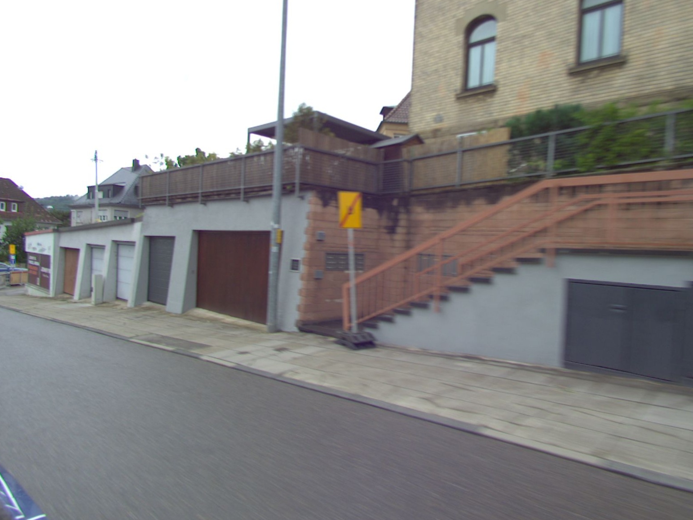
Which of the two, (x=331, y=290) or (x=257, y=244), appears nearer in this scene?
(x=331, y=290)

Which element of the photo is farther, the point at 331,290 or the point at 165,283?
the point at 165,283

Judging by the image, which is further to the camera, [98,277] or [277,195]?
[98,277]

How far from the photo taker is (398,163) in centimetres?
1107

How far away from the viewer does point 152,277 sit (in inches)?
610

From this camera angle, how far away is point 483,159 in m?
9.73

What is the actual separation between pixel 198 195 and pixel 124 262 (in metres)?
6.43

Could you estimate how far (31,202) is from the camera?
212 ft

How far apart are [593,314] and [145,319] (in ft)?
36.8

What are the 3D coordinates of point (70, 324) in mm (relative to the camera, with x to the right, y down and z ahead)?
(-7567, 1719, 12447)

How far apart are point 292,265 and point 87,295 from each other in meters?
14.3

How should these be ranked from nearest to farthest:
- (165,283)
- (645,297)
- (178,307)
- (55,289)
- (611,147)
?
(645,297)
(611,147)
(178,307)
(165,283)
(55,289)

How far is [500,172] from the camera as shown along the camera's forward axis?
9.43m

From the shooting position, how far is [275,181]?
9607mm

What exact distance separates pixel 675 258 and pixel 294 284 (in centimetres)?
678

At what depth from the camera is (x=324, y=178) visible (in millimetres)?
10095

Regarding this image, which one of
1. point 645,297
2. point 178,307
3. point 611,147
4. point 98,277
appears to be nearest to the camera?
point 645,297

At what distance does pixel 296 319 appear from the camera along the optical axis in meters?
9.53

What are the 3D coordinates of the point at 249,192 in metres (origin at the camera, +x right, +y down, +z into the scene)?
(-2.34, -1.59, 10.94)

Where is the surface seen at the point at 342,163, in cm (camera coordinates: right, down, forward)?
(-10, -220, 1055)

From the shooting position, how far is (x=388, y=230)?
10753 mm

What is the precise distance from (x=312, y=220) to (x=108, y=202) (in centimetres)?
5612

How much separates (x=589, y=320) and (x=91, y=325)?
1177cm
